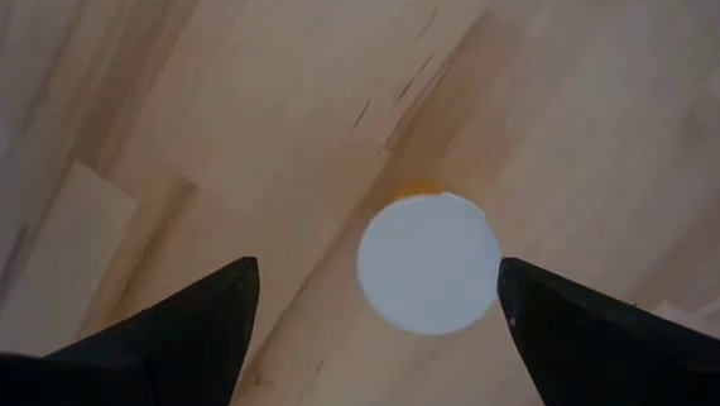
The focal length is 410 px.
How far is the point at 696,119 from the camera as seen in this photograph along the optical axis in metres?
0.175

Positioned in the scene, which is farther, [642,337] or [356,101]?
[356,101]

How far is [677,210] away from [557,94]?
0.074 metres

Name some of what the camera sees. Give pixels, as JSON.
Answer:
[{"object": "cap", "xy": [430, 262]}]

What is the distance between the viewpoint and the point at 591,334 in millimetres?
74

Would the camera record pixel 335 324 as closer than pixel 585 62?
No

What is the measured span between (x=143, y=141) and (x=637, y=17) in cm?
22.8

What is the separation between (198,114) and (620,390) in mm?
190

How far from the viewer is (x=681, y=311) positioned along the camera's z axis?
0.626 ft

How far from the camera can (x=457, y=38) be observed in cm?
17.8

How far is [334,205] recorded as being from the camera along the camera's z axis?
19.7cm

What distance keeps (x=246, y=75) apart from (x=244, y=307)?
0.129 meters

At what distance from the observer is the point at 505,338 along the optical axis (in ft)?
0.660

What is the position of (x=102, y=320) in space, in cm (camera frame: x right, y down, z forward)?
(-14.4, 6.6, 22.1)

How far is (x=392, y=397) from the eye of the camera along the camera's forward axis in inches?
8.39

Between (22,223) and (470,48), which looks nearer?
(470,48)

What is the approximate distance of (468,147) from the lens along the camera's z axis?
186 mm

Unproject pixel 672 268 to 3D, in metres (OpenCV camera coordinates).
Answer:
(0.141, 0.030, 0.188)
